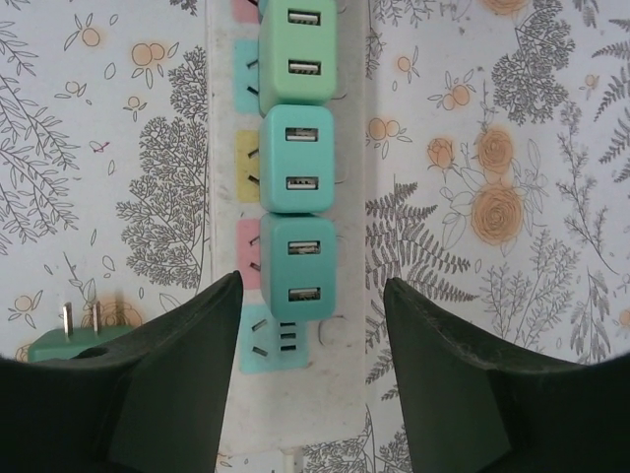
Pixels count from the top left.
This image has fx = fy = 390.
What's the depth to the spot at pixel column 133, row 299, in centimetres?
20.4 centimetres from the camera.

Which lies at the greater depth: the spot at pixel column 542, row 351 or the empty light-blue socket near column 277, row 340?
Farther: the spot at pixel column 542, row 351

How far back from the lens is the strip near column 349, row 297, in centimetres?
About 20.2 centimetres.

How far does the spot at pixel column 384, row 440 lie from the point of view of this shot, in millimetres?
The spot at pixel column 384, row 440 sits about 246 millimetres away.

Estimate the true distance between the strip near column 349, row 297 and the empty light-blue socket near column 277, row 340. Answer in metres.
My estimate is 0.043 metres.

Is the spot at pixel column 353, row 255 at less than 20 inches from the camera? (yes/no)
Yes.

